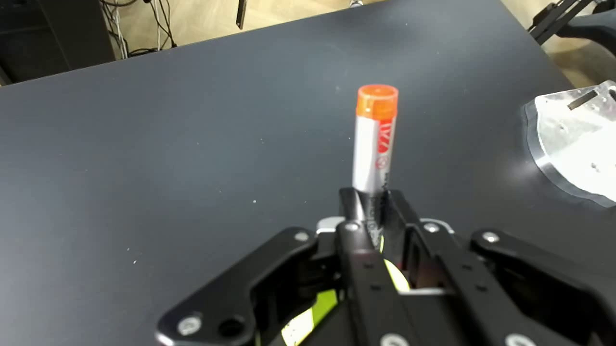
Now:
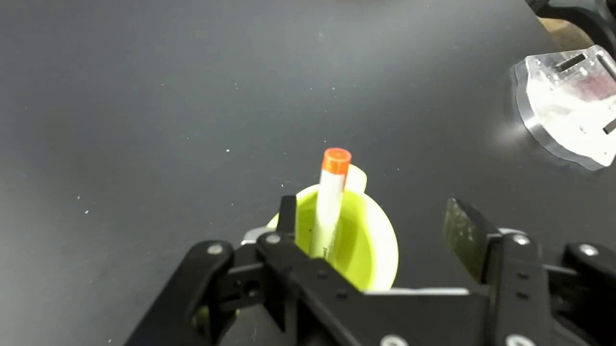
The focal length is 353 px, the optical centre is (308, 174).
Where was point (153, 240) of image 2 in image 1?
[191, 285]
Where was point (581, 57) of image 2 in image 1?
[593, 94]
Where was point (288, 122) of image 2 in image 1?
[308, 171]
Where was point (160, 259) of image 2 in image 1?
hidden
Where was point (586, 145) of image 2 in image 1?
[598, 183]
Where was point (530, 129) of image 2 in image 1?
[541, 167]
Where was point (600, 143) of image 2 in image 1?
[613, 180]
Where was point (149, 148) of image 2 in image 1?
[187, 200]
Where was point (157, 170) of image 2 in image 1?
[194, 220]
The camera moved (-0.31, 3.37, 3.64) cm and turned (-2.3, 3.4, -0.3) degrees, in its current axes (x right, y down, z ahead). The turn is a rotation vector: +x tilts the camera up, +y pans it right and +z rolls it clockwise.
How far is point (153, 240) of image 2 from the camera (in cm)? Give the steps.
Match in image 1: (191, 285)
Lens distortion: small
Corrected for the turn = (191, 285) rotated by (2.3, -3.4, 0.3) degrees = (168, 271)
Parallax in y = 271 − 240 = 31 px
Pixels from centre = 271 − 174 = 97 px
Depth = (focal length × move down − pixels from centre × move ahead) / parallax = (353 × 3.37 − 97 × 3.64) / 31 = (1189.61 − 353.08) / 31 = 836.53 / 31 = 27.0 cm
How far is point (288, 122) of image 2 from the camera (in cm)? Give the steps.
Match in image 1: (308, 171)
Lens distortion: small
Corrected for the turn = (308, 171) rotated by (2.3, -3.4, 0.3) degrees = (287, 157)
Parallax in y = 157 − 122 = 35 px
Pixels from centre = 157 − 174 = -17 px
Depth = (focal length × move down − pixels from centre × move ahead) / parallax = (353 × 3.37 − (-17) × 3.64) / 35 = (1189.61 − (-61.88)) / 35 = 1251.49 / 35 = 35.8 cm
